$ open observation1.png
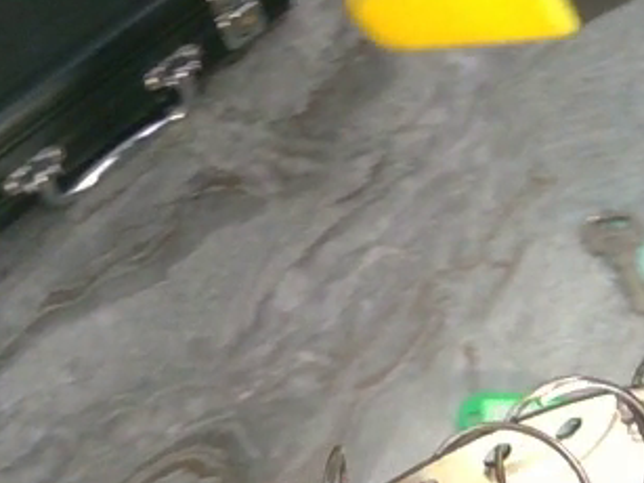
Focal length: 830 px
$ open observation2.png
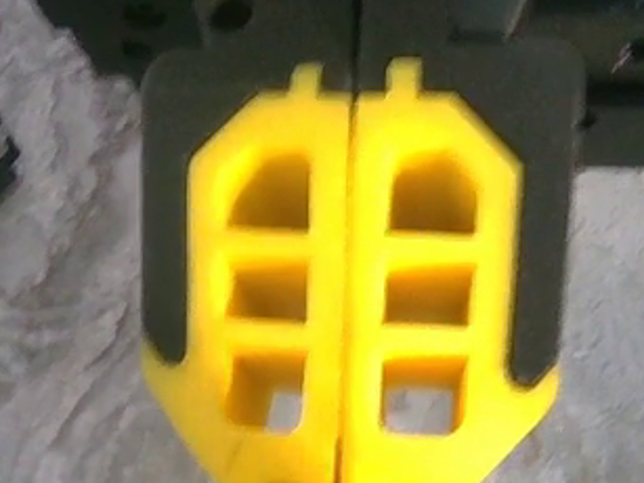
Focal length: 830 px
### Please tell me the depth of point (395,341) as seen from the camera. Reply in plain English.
About 0.097 m from the camera.

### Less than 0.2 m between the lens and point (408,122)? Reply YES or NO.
YES.

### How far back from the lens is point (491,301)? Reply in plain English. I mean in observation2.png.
0.096 m or so.

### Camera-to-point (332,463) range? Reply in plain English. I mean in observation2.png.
It's roughly 0.098 m from the lens.

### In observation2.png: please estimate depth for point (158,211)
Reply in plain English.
It's about 0.101 m away.

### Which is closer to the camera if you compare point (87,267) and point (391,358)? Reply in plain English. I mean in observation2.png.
Point (391,358) is closer.

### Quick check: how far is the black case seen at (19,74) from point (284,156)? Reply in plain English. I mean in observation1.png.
Somewhere around 0.144 m.

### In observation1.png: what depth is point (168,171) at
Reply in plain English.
Depth: 0.455 m.

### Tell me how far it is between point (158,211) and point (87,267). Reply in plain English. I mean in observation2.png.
Somewhere around 0.350 m.

